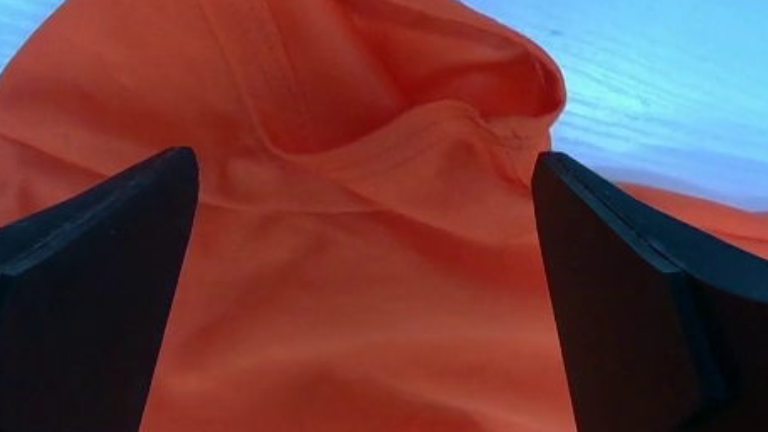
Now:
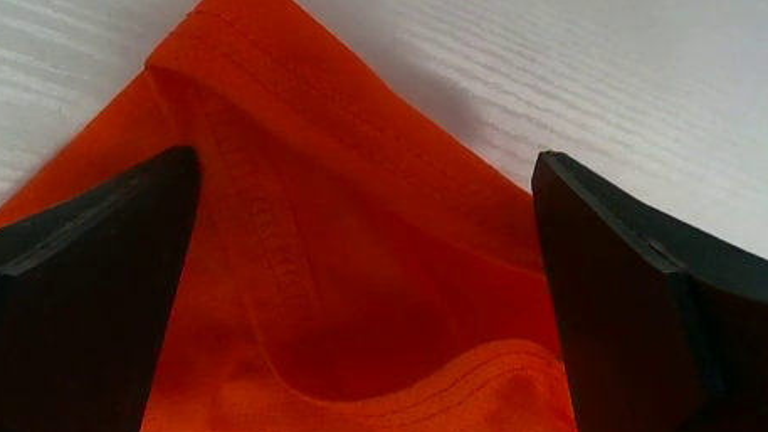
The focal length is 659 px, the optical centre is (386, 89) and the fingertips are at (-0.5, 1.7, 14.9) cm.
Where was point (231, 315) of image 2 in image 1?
[230, 107]
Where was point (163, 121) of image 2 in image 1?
out of view
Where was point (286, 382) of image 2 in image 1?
[279, 149]
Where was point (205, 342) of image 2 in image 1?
[211, 127]
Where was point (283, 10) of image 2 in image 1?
out of view
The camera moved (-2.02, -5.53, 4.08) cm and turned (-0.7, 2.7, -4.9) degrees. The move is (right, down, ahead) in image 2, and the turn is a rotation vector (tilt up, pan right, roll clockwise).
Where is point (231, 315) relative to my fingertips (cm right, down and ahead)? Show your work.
Match in image 1: (230, 107)
Lens distortion: small
Without the rotation = (230, 107) rotated by (0.7, -2.7, 4.9) degrees = (196, 84)
Parallax in y = 84 − 315 = -231 px
Pixels from centre = 84 − 89 = -5 px
Depth = (focal length × move down − pixels from centre × move ahead) / parallax = (659 × (-5.53) − (-5) × 4.08) / (-231) = (-3644.27 − (-20.4)) / (-231) = -3623.87 / (-231) = 15.7 cm
Right of the camera = (x − centre x) × depth / focal length = (231 − 386) × 15.7 / 659 = -3.7 cm
Down from the camera = (y − centre y) × depth / focal length = (315 − 89) × 15.7 / 659 = 5.4 cm
From the fingertips = (right, down, depth) − fingertips = (-3.7, 5.4, 15.7) − (-0.5, 1.7, 14.9) = (-3.2, 3.7, 0.8) cm
Between the fingers? no
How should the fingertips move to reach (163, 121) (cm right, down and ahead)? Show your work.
Match in image 1: out of view, so can't triangulate
Estimated depth ≈ 14.0 cm
Right of the camera = (x − centre x) × depth / focal length = (163 − 386) × 14.0 / 659 = -4.7 cm
Down from the camera = (y − centre y) × depth / focal length = (121 − 89) × 14.0 / 659 = 0.7 cm
From the fingertips = (right, down, depth) − fingertips = (-4.7, 0.7, 14.0) − (-0.5, 1.7, 14.9) = (-4.2, -1.0, -0.9) cm
Between the fingers? maybe
